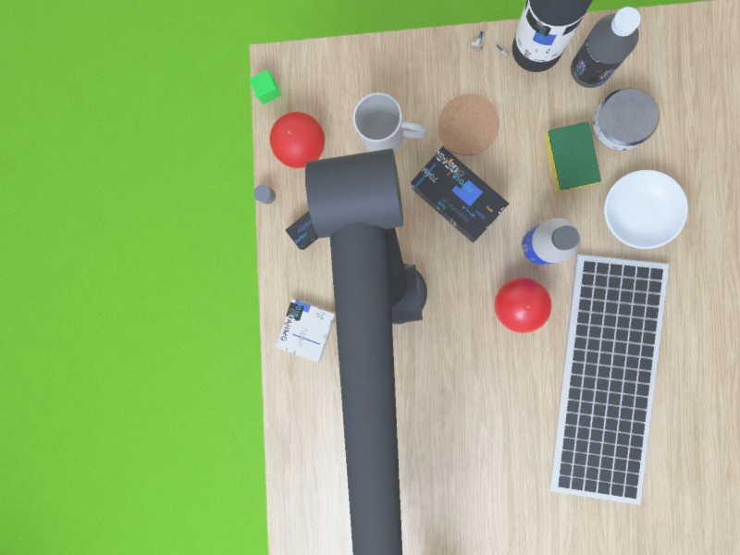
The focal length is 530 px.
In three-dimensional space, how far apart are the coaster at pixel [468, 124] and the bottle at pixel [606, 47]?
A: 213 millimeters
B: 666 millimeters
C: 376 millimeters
A
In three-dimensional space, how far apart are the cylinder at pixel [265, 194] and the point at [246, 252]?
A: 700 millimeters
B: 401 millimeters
A
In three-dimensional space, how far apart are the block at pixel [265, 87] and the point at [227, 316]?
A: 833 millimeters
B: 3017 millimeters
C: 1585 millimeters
A
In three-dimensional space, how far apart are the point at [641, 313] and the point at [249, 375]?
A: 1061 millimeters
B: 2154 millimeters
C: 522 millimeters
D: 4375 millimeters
A
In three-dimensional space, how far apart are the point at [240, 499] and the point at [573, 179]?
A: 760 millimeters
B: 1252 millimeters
B
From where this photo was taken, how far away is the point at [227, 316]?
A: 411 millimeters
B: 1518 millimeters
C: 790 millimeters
B
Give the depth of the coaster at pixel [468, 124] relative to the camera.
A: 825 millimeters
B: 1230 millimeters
A
